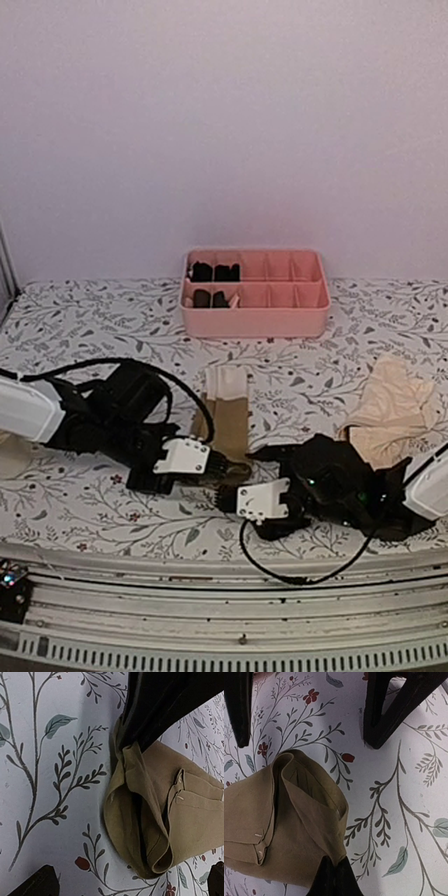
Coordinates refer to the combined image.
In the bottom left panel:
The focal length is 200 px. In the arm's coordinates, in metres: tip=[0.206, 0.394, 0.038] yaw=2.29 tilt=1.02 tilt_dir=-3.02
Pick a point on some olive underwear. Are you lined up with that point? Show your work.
Olive underwear: pixel (182, 805)
Spot straight below the gripper: (98, 870)
Error right in the picture ≈ 0.088 m
Error up in the picture ≈ 0.050 m
Picture right, in the arm's axes = (cos(yaw), sin(yaw)) = (cos(2.29), sin(2.29)) = (-0.659, 0.752)
Picture up, in the arm's axes = (-sin(yaw), cos(yaw)) = (-0.752, -0.659)
Move = error right × picture right + error up × picture up = 0.088 × (-0.659, 0.752) + 0.050 × (-0.752, -0.659) = (-0.096, 0.033) m
Target = tip + move = (0.206, 0.394) + (-0.096, 0.033) = (0.110, 0.427) m
Distance to move = √((-0.096)² + 0.033²) = 0.102 m
Lined up (within 0.02 m)? 0.102 ≥ 0.02, so no
